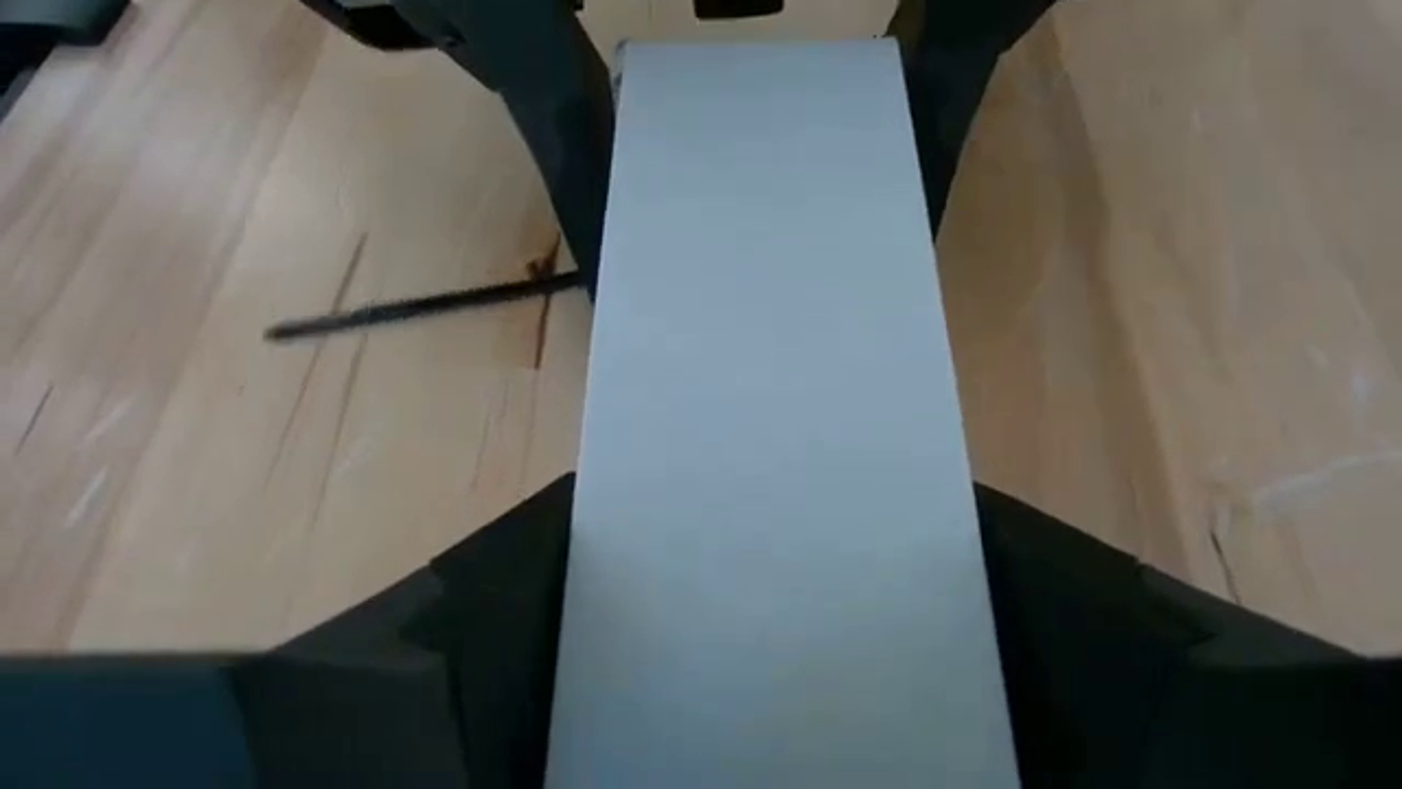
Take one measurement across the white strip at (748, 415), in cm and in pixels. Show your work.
Actual size: about 4.9 cm
Opposite edges: (585, 415), (958, 415)
Apparent size = 958 - 585 = 373 px
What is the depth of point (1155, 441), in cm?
13.7
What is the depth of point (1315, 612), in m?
0.121
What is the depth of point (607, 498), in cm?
8.9
